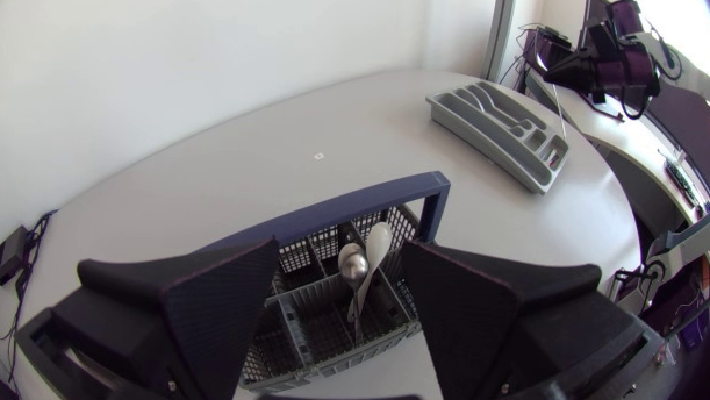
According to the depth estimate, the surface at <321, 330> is 30 centimetres from the camera.
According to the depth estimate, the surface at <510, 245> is 39 centimetres from the camera.
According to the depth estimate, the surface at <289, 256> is 27 centimetres from the camera.
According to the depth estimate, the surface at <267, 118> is 62 centimetres from the camera.
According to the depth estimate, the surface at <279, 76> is 63 centimetres from the camera.
